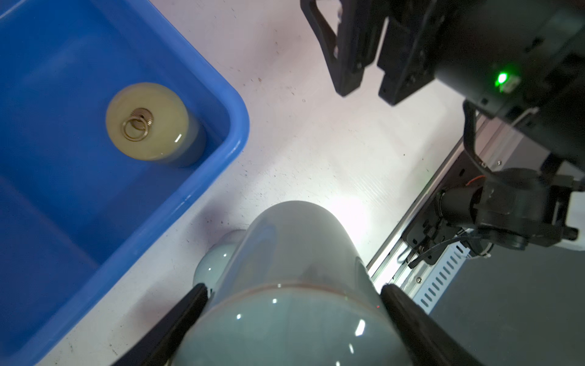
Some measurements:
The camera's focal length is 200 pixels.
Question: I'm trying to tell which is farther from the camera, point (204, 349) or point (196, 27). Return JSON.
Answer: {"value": "point (196, 27)"}

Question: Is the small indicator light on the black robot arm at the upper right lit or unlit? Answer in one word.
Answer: Lit

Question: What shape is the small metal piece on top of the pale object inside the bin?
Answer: A round ring

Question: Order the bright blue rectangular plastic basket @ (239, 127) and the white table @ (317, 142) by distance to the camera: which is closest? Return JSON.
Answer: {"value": "bright blue rectangular plastic basket"}

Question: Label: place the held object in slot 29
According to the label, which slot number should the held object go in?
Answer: The held object should go in slot 29.

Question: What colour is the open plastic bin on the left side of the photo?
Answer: The plastic bin is blue.

